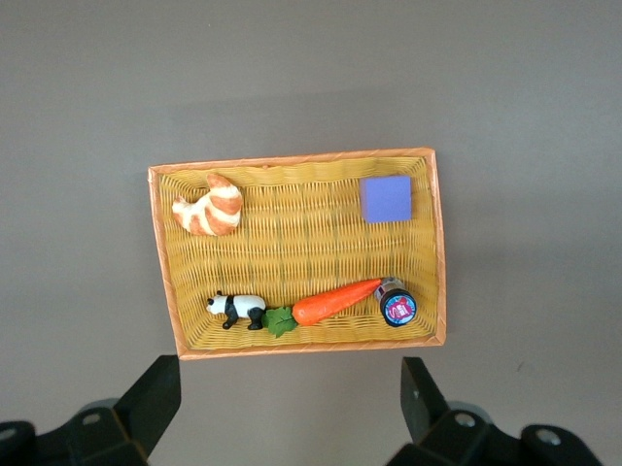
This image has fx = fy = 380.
Does the spot at 43,209 fall at a range of less than 1.2m from the camera? True or false? Answer: True.
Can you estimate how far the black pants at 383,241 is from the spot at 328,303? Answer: I can't spot any black pants.
Locate the orange-yellow tray basket and estimate the distance from the camera (m). Answer: 292,252, 0.592m
